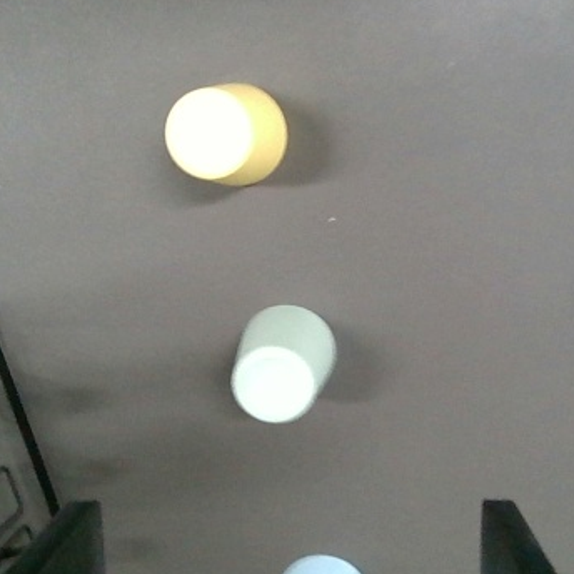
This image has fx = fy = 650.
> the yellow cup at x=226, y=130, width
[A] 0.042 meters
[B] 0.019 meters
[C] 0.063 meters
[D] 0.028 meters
C
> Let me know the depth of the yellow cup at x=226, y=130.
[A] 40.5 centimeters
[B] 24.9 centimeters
A
